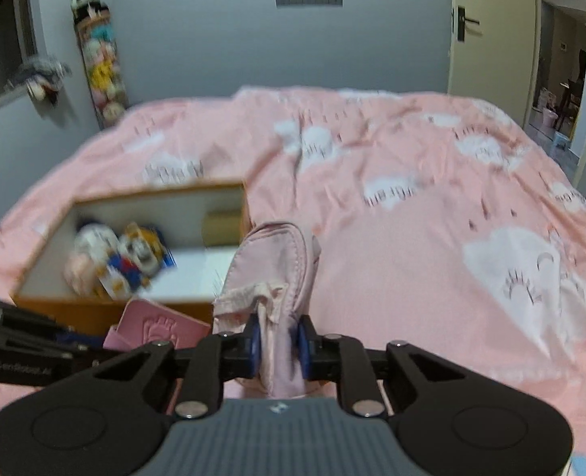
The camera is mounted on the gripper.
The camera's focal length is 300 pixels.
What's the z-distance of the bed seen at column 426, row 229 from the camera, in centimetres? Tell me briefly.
Roughly 28.7 centimeters.

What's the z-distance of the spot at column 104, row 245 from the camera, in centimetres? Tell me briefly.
Roughly 40.2 centimeters.

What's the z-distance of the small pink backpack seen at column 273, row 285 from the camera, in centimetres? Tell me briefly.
Roughly 14.0 centimeters.

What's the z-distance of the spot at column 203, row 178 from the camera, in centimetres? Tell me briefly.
Roughly 59.2 centimeters.

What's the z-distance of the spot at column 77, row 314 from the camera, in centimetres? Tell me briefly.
Roughly 26.4 centimeters.

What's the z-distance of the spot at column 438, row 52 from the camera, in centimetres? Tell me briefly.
Roughly 162.6 centimeters.

